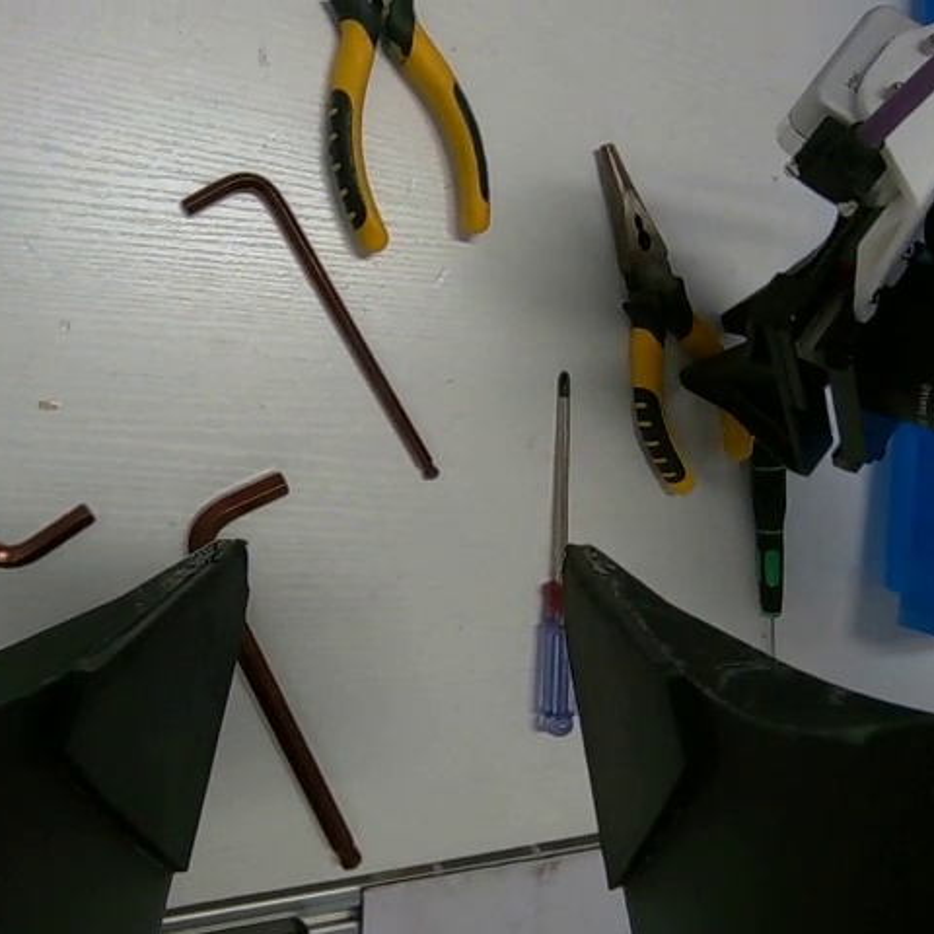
Is it true that the brown hex key at (238, 183) is anywhere but the right half of the image?
[A] no [B] yes
-> [B] yes
If a tool sweeps the brown hex key at (238, 183) leftward in the camera image, does the brown hex key at (238, 183) get closer to the pliers at (436, 92)?
[A] yes [B] no
-> [B] no
